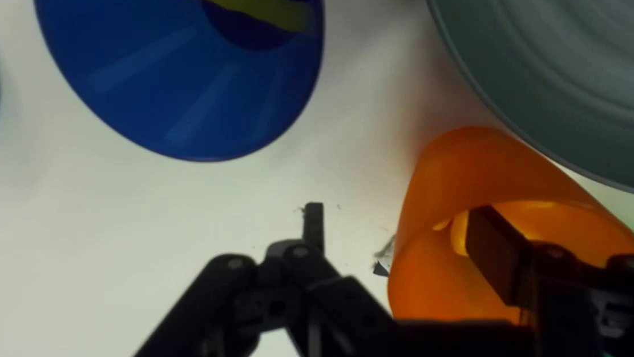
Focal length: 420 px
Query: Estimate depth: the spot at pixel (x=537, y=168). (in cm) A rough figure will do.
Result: 14cm.
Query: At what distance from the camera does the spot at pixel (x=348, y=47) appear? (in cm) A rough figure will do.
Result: 18cm.
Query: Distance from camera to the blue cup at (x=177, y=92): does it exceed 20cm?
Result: No.
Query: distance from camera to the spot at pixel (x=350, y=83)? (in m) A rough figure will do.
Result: 0.19m.
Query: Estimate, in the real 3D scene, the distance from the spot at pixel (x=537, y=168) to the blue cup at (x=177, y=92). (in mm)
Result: 126mm.
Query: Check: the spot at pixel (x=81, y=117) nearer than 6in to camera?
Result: No.
